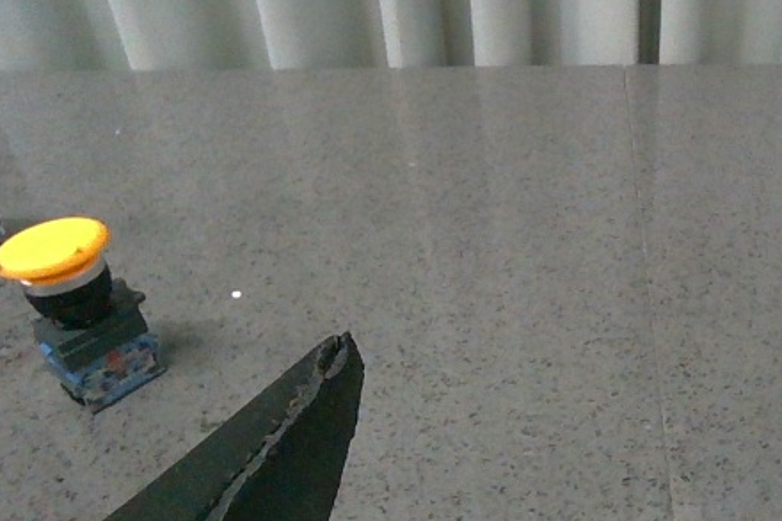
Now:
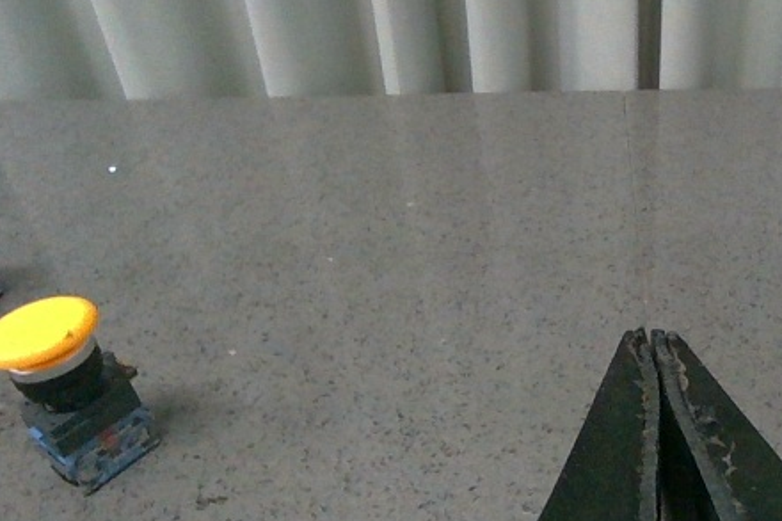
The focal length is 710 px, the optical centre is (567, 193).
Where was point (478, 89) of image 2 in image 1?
[480, 63]
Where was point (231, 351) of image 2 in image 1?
[235, 292]
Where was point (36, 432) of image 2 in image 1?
[45, 348]
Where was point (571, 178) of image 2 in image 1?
[571, 143]
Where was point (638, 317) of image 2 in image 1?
[637, 265]
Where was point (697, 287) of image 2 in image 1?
[695, 239]
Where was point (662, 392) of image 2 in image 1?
on the gripper
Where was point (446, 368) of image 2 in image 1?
[448, 309]
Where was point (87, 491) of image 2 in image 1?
[94, 410]
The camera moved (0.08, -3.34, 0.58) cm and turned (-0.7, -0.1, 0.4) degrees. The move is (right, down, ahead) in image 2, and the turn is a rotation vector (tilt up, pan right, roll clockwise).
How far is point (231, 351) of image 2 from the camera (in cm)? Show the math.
In image 1: (235, 292)
Lens distortion: small
Without the rotation = (235, 292) rotated by (0.7, 0.1, -0.4) degrees = (238, 285)
Shift in y = 285 − 351 = -66 px
Pixels from centre = 285 − 193 = 92 px
Depth = (focal length × move down − pixels from centre × move ahead) ÷ shift = (710 × (-3.34) − 92 × 0.58) ÷ (-66) = (-2371.4 − 53.36) ÷ (-66) = -2424.76 ÷ (-66) = 36.7 cm
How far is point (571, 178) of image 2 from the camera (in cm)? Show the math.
In image 1: (571, 143)
Lens distortion: small
Without the rotation = (571, 143) rotated by (0.7, 0.1, -0.4) degrees = (572, 134)
Shift in y = 134 − 178 = -44 px
Pixels from centre = 134 − 193 = -59 px
Depth = (focal length × move down − pixels from centre × move ahead) ÷ shift = (710 × (-3.34) − (-59) × 0.58) ÷ (-44) = (-2371.4 − (-34.22)) ÷ (-44) = -2337.18 ÷ (-44) = 53.1 cm
